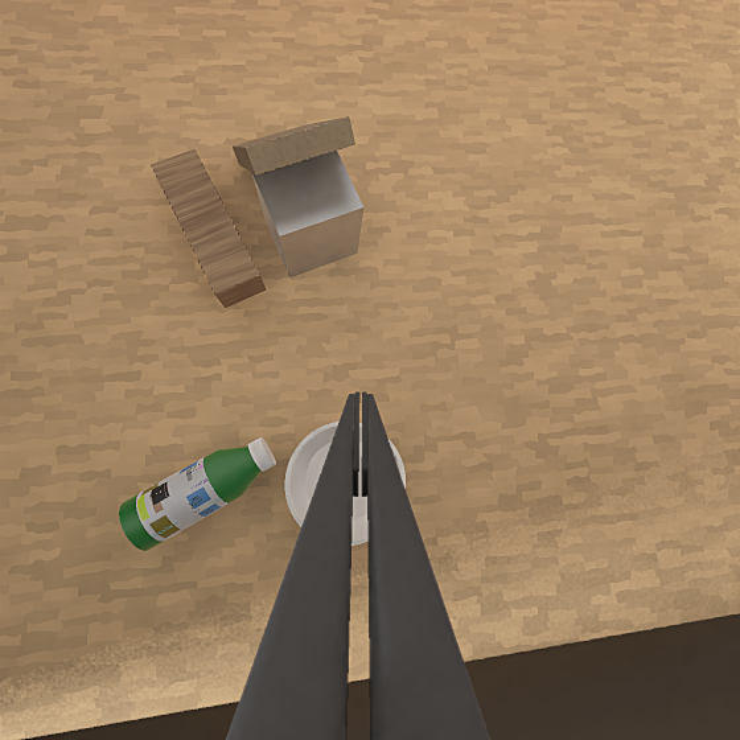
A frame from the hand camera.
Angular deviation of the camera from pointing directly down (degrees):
12
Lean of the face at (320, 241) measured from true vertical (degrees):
0
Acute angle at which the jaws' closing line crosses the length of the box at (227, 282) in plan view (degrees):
62
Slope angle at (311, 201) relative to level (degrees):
0
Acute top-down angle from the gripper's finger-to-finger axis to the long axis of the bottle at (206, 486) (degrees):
30
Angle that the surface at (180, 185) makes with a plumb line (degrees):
90
